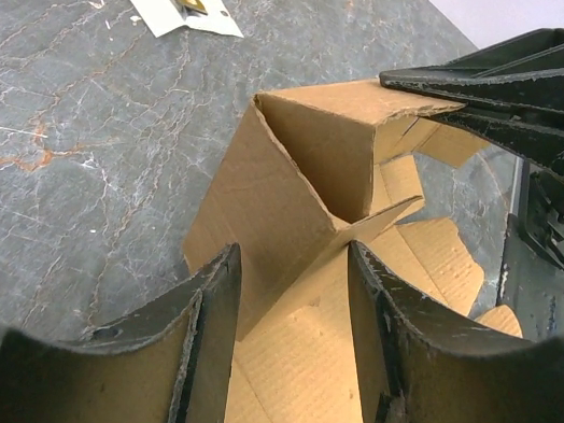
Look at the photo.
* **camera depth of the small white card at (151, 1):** 0.299 meters.
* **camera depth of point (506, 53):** 0.176 meters.
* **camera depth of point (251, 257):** 0.159 meters.
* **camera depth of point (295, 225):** 0.136 meters.
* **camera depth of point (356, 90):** 0.160 meters.
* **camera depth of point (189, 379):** 0.081 meters.
